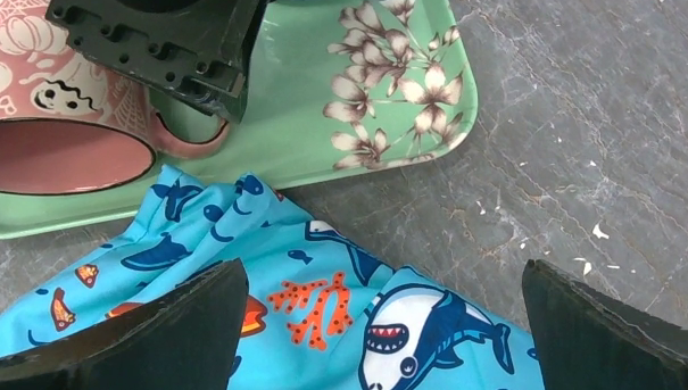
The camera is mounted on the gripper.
**Question:** Point (419, 323) farther than point (569, 281) by? [inches] Digits only.
**Answer:** 4.3

**Question:** Camera distance of point (141, 67)? [inches] Digits only.
**Answer:** 7.6

**Question:** Work out how far point (547, 169) is from the camera's viewpoint. [inches] Digits only.
**Answer:** 12.0

**Question:** Which one is more distant from the lens: point (611, 291) or point (413, 351)?
**Answer:** point (611, 291)

**Question:** Find the distance between point (315, 309) and point (547, 169). [inches] Digits only.
**Answer:** 6.8

**Question:** Is point (315, 309) out past 6 inches from the camera?
**Answer:** Yes

